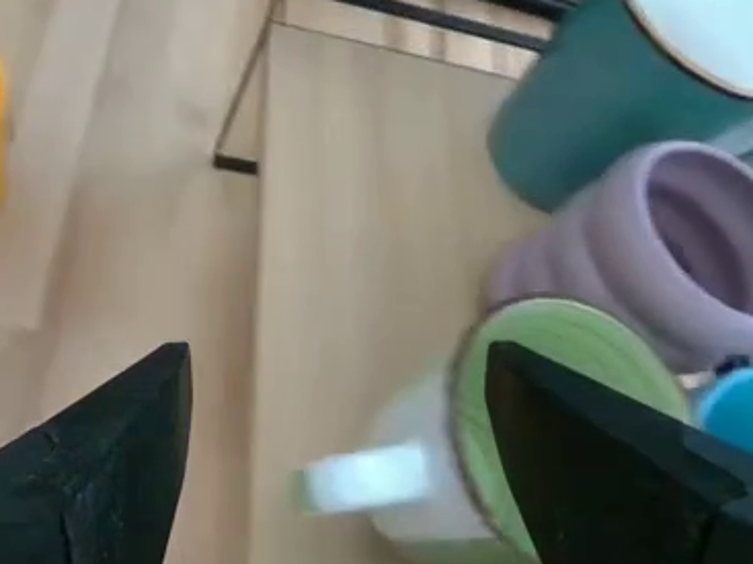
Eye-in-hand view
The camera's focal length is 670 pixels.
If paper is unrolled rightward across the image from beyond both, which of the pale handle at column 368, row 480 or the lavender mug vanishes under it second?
the lavender mug
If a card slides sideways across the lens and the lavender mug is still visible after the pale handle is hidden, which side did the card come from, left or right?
left
